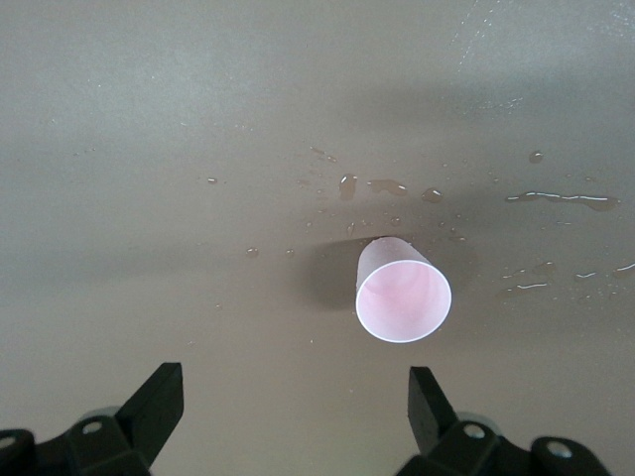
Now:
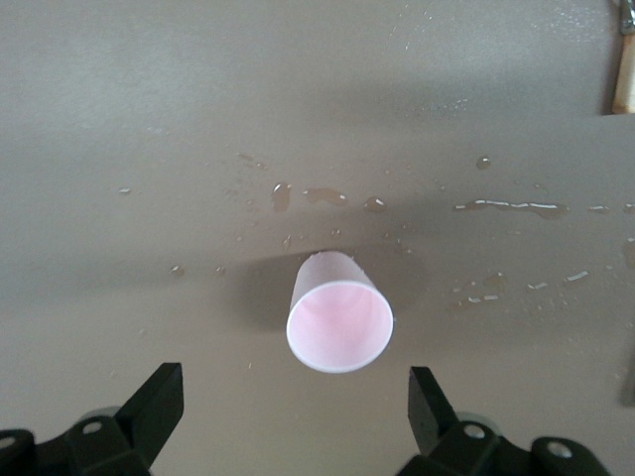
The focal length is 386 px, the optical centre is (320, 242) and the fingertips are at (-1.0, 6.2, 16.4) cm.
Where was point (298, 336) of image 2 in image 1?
[363, 310]
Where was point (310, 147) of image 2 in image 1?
[375, 142]
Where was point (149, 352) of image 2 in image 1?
[224, 325]
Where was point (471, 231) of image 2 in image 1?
[522, 221]
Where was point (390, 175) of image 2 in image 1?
[448, 168]
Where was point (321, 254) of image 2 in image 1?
[383, 239]
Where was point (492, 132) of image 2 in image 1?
[545, 128]
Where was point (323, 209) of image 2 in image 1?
[385, 199]
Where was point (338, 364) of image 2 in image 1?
[398, 338]
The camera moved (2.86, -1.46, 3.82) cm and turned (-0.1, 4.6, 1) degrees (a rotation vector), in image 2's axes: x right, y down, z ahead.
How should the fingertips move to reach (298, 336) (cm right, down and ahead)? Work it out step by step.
Match in image 1: (363, 310)
Lens distortion: small
With the camera's turn undone = (363, 310) rotated by (0.1, -4.6, -1) degrees = (333, 308)
Shift in x = 333 - 298 = 35 px
Pixels from centre = 333 - 320 = 13 px
Depth = (focal length * move right - pixels from centre * move ahead) / shift = (386 * 2.86 - 13 * 3.82) / 35 = (1103.96 - 49.66) / 35 = 1054.3 / 35 = 30.1 cm
Right of the camera = (x - centre x) * depth / focal length = (298 - 320) * 30.1 / 386 = -1.7 cm
Down from the camera = (y - centre y) * depth / focal length = (336 - 242) * 30.1 / 386 = 7.3 cm
From the fingertips = (right, down, depth) - fingertips = (-1.7, 7.3, 30.1) - (-1.0, 6.2, 16.4) = (-0.7, 1.1, 13.7) cm
Between the fingers? no
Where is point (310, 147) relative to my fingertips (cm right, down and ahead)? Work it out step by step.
Match in image 1: (375, 142)
Lens distortion: small
With the camera's turn undone = (375, 142) rotated by (0.1, -4.6, -1) degrees = (342, 141)
Shift in x = 342 - 310 = 32 px
Pixels from centre = 342 - 320 = 22 px
Depth = (focal length * move right - pixels from centre * move ahead) / shift = (386 * 2.86 - 22 * 3.82) / 32 = (1103.96 - 84.04) / 32 = 1019.92 / 32 = 31.9 cm
Right of the camera = (x - centre x) * depth / focal length = (310 - 320) * 31.9 / 386 = -0.8 cm
Down from the camera = (y - centre y) * depth / focal length = (147 - 242) * 31.9 / 386 = -7.9 cm
From the fingertips = (right, down, depth) - fingertips = (-0.8, -7.9, 31.9) - (-1.0, 6.2, 16.4) = (0.2, -14.1, 15.5) cm
Between the fingers? no
